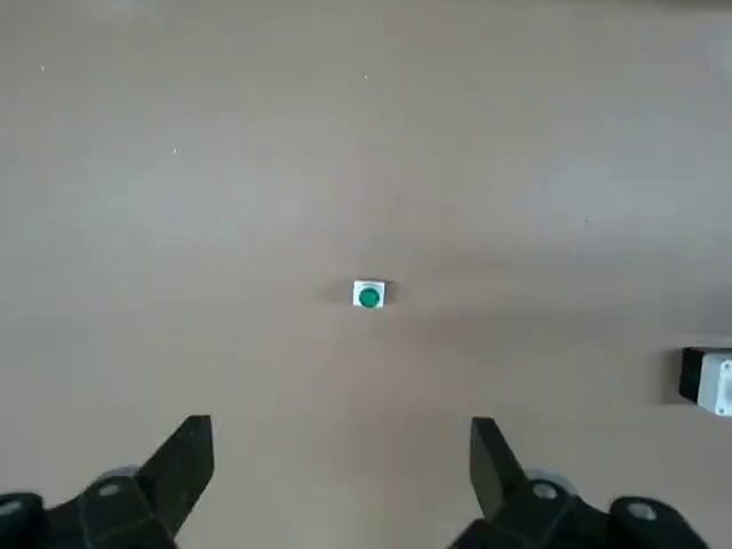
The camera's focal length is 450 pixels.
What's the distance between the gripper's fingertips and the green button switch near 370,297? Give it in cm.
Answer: 36.4 centimetres.
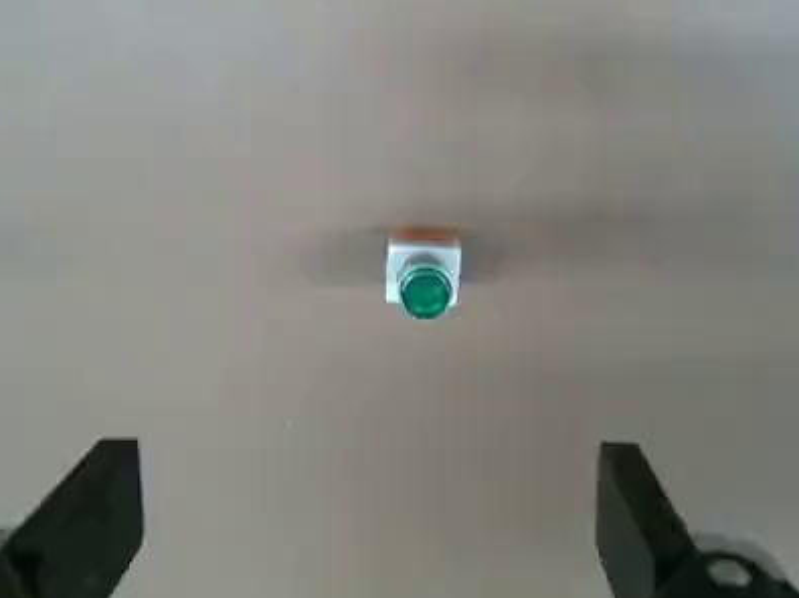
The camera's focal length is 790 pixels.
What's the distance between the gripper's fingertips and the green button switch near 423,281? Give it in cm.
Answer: 22.3 centimetres.
